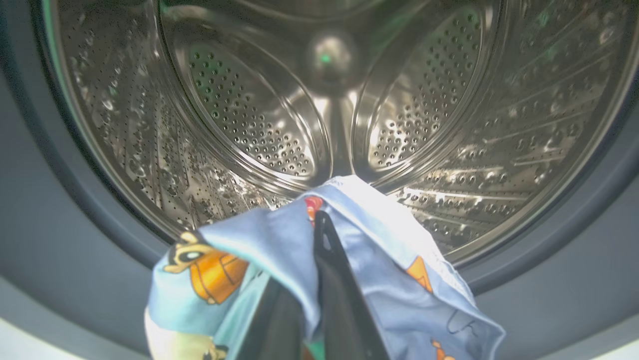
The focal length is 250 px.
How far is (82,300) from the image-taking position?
0.369 ft

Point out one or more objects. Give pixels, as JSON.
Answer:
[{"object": "grey rubber seal", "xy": [75, 224]}, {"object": "blue bear-print garment", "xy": [384, 260]}, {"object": "steel drum", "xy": [249, 115]}]

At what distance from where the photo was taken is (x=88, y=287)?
0.388 ft
